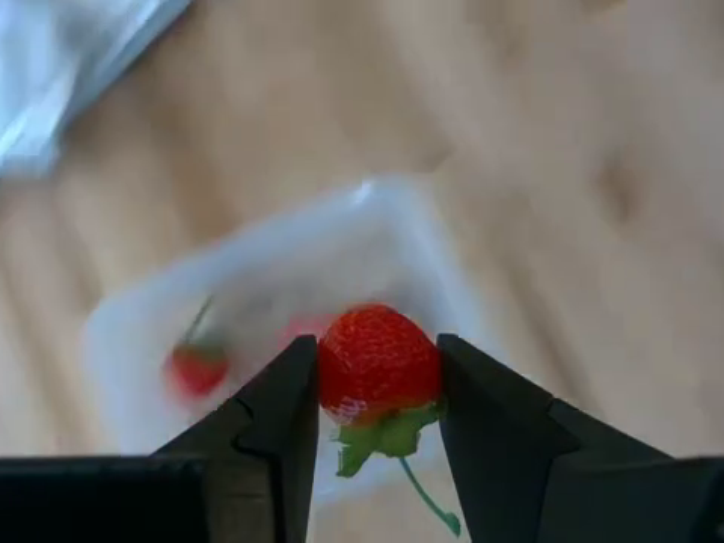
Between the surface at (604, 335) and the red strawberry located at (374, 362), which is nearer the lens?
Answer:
The red strawberry located at (374, 362).
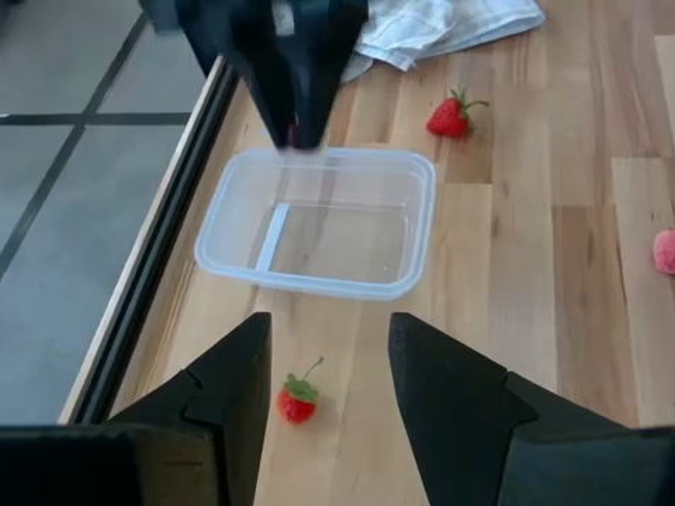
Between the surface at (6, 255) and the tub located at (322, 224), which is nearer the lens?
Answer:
The tub located at (322, 224).
